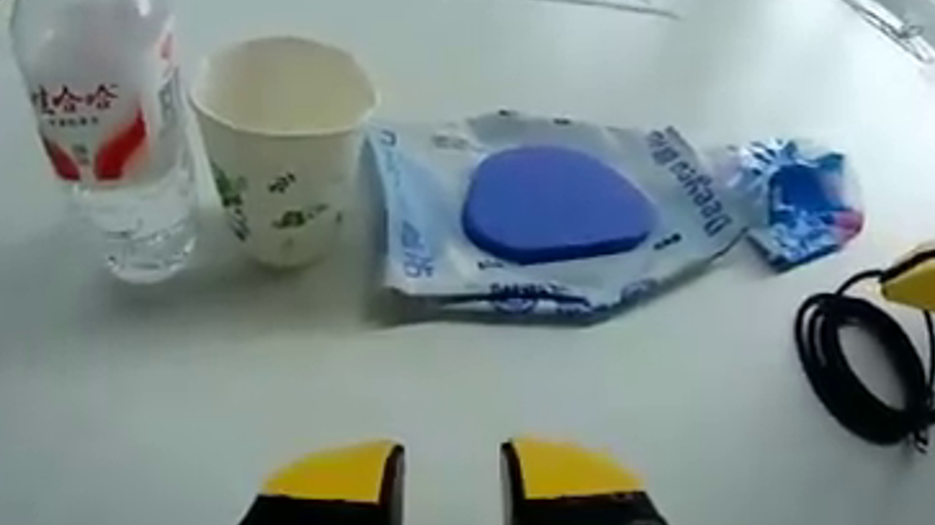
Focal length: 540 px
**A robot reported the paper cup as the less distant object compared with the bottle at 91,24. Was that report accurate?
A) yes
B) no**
B

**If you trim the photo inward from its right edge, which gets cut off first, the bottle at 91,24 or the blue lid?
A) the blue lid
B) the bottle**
A

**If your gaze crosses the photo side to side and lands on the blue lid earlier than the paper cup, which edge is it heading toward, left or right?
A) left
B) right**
A

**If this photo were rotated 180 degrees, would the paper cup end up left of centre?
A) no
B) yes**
A

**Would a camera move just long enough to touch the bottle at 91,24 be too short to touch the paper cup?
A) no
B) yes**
B

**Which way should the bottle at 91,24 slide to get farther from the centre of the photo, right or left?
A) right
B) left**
B

